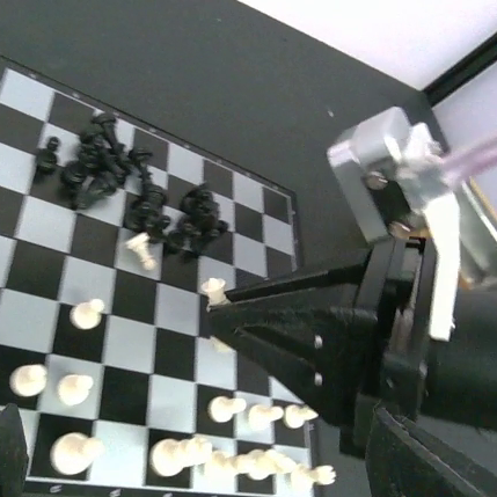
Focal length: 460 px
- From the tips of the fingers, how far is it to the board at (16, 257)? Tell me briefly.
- approx 0.20 meters
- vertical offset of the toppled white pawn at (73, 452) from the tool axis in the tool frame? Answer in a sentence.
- It's 0.11 meters down.
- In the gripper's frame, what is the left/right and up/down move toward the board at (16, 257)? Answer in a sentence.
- Shift 0.11 meters left and 0.03 meters down.
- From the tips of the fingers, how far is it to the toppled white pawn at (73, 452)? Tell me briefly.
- approx 0.16 meters
